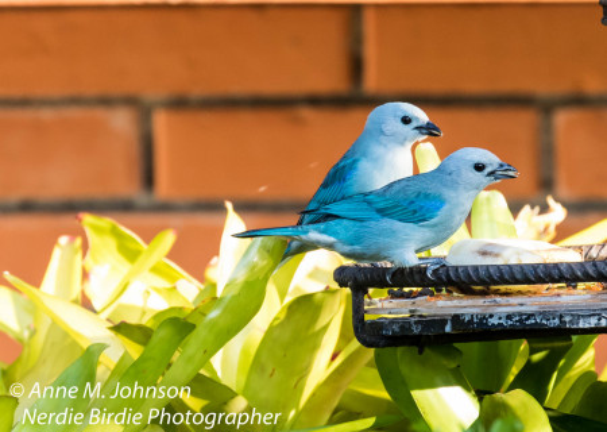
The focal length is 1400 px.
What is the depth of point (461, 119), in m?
1.269
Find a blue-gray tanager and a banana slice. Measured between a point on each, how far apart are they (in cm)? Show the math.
Blue-gray tanager: at (399, 212), depth ≈ 73.0 cm
Banana slice: at (509, 253), depth ≈ 72.3 cm
Difference in the image plane ≈ 6.0 cm
Depth difference = 73.0 − 72.3 = 0.7 cm
Distance = √(difference in the image plane² + depth difference²) = √(6.0² + 0.7²) = 6.0 cm
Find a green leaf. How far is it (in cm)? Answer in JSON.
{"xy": [42, 324], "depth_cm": 87.1}
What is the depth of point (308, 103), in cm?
127.5
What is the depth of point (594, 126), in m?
1.268
